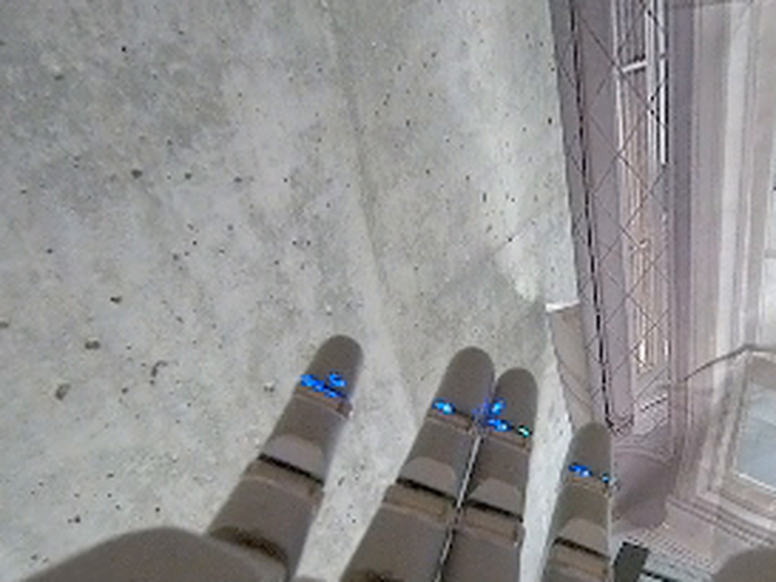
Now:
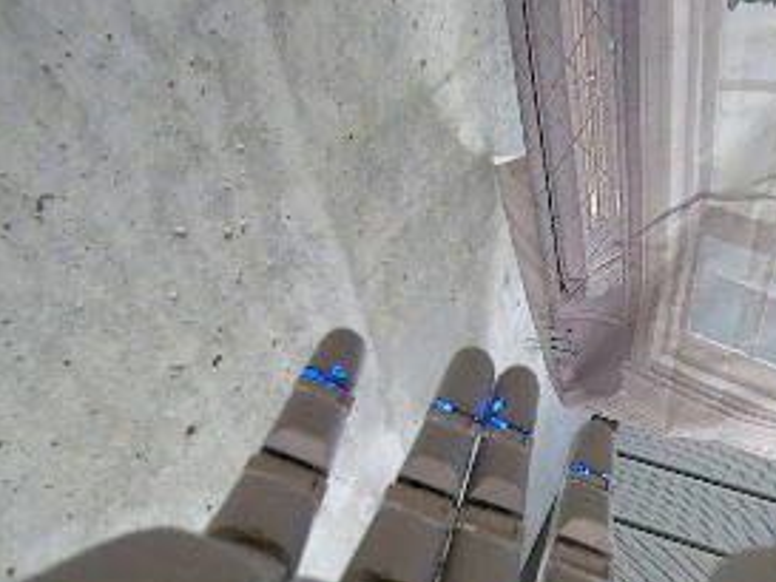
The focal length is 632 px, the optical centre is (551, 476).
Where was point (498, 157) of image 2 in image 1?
[551, 304]
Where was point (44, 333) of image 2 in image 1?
[141, 484]
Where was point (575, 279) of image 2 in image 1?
[622, 417]
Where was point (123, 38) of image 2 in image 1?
[242, 227]
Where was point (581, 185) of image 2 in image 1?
[631, 335]
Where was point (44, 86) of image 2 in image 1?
[172, 271]
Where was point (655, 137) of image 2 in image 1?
[703, 296]
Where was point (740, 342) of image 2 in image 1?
out of view
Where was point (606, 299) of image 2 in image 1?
[652, 437]
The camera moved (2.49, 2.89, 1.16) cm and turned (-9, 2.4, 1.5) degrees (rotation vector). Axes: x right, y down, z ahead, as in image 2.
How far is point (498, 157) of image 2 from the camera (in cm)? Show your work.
Same point in image 1: (551, 304)
Lens distortion: small, but non-square pixels can throw off triangulation
Depth ≈ 84.5 cm
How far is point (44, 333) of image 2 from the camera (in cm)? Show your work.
Same point in image 1: (141, 484)
Lens distortion: small, but non-square pixels can throw off triangulation
Depth ≈ 38.5 cm
